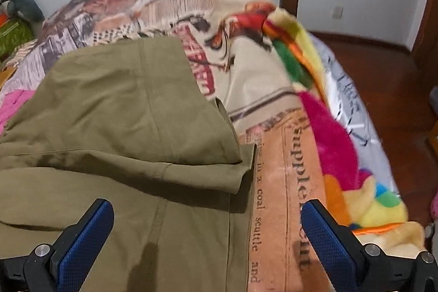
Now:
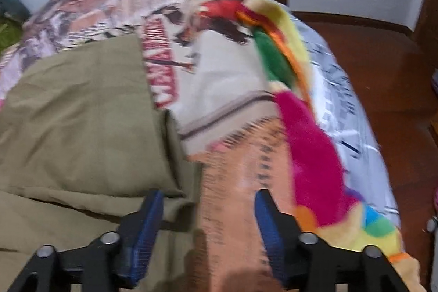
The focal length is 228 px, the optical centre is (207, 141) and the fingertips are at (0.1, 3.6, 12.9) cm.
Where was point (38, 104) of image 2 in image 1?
[88, 80]
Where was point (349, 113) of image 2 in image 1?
[357, 112]
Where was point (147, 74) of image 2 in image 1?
[187, 69]
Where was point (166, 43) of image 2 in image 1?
[198, 47]
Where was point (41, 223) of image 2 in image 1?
[86, 191]
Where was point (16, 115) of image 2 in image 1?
[61, 87]
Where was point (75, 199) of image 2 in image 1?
[129, 164]
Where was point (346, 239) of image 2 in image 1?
[363, 203]
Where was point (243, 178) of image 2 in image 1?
[279, 153]
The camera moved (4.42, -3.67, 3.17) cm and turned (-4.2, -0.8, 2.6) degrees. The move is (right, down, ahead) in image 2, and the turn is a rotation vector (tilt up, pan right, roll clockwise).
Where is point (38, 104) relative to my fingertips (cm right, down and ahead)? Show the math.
In image 1: (88, 80)
Lens distortion: too large to triangulate
Estimated depth ≈ 19.5 cm
Right of the camera ≈ -18.3 cm
Down from the camera ≈ -4.0 cm
From the fingertips = (right, down, depth) − fingertips = (-18.3, -4.0, 19.5) − (0.1, 3.6, 12.9) = (-18.4, -7.6, 6.6) cm
Is that point where the fingertips would close? no
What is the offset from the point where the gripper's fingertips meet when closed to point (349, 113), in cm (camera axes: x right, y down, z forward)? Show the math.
In image 1: (357, 112)
Lens distortion: too large to triangulate
Estimated depth ≈ 22.1 cm
Right of the camera ≈ 16.1 cm
Down from the camera ≈ -3.1 cm
From the fingertips = (right, down, depth) − fingertips = (16.1, -3.1, 22.1) − (0.1, 3.6, 12.9) = (16.0, -6.7, 9.2) cm
Is that point where the fingertips would close? no
